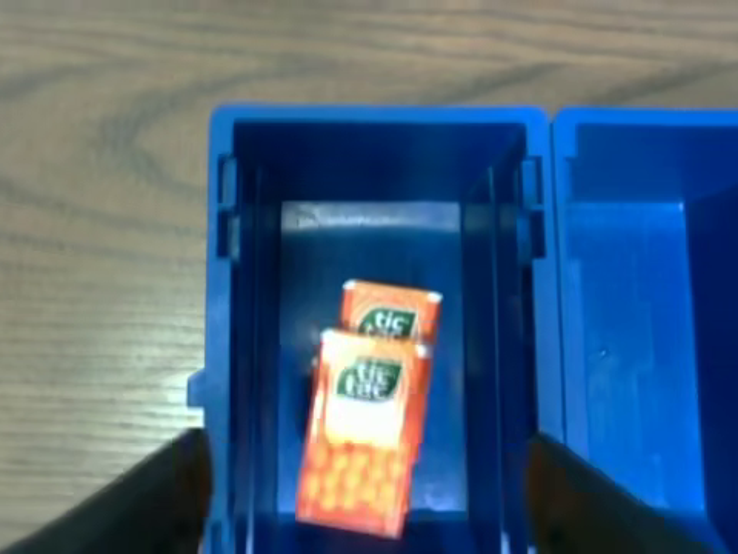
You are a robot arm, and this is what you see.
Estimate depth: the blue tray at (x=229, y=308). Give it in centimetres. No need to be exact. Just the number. 14
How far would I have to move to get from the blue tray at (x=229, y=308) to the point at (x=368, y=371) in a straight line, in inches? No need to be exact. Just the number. 2
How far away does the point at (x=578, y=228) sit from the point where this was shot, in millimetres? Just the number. 226
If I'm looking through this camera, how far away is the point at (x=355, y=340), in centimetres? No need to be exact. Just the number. 17
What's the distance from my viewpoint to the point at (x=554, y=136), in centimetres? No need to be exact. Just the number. 15
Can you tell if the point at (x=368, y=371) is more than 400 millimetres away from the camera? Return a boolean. False
